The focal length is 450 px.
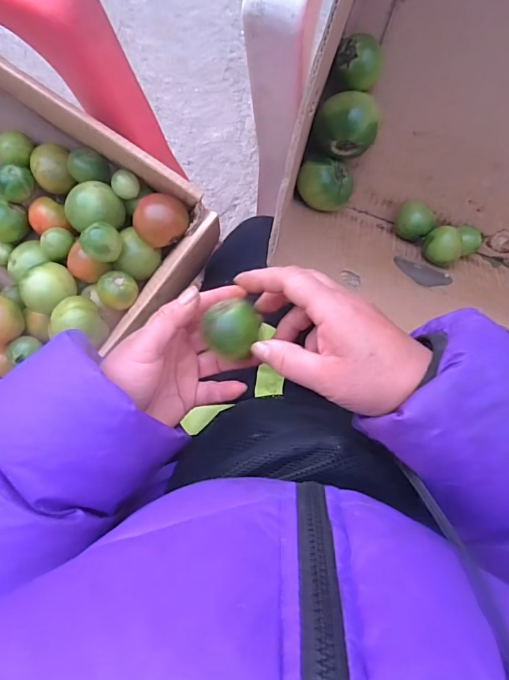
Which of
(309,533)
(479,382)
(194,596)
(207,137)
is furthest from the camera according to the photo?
(207,137)

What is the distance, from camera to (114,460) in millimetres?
284

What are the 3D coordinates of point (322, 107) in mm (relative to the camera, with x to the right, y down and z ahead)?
(69, -237, 456)

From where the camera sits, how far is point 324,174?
19.15 inches

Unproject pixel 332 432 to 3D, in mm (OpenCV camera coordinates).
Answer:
(59, 70, 339)

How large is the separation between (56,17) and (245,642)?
1.451 ft

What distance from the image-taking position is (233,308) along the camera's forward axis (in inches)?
12.51

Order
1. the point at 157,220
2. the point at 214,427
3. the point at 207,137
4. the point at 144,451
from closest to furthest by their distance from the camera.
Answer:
the point at 144,451
the point at 214,427
the point at 157,220
the point at 207,137

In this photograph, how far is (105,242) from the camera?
43.9 cm

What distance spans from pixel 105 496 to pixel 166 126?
970 mm

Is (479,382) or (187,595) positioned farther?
(479,382)

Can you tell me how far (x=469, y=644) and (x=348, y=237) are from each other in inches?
16.74

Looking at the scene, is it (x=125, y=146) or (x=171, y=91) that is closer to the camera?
(x=125, y=146)

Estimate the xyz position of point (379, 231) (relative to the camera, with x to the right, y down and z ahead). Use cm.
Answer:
(15.1, -13.1, 53.8)

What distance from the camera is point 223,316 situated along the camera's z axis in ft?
1.04

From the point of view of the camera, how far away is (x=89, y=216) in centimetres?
45.2

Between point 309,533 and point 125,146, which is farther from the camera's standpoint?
point 125,146

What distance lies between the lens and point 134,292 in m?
0.46

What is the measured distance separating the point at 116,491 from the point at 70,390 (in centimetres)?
7.9

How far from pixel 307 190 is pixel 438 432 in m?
0.34

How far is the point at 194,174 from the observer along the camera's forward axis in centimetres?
101.6

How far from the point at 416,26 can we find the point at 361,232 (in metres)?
0.21

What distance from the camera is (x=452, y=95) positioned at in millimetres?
486
